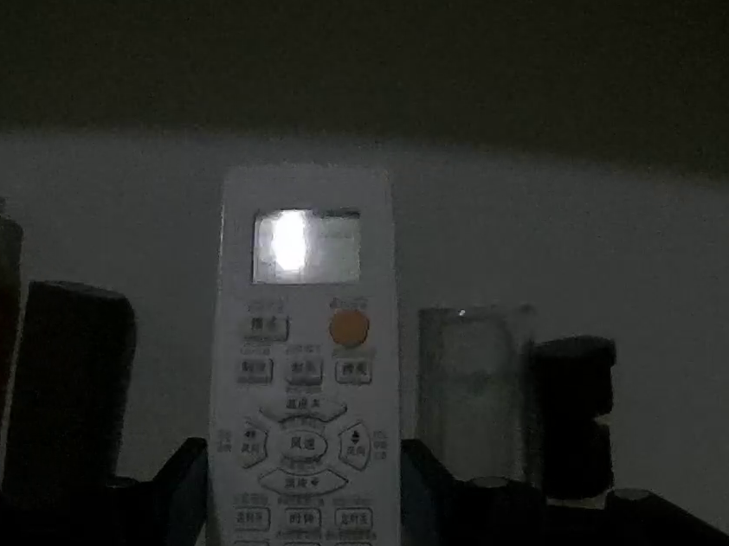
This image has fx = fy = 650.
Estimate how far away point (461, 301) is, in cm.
17.9
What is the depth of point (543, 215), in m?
0.174
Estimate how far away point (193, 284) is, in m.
0.186
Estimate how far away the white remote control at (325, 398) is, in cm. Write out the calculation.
True size: about 4.0 cm
Opposite edges: (210, 401), (399, 397)
Size in pixels = sqrt((399 - 210)^2 + (401 - 397)^2) = 189 px
Distance = focal length * true size / size in pixels = 650 * 4.0 / 189 = 13.8 cm
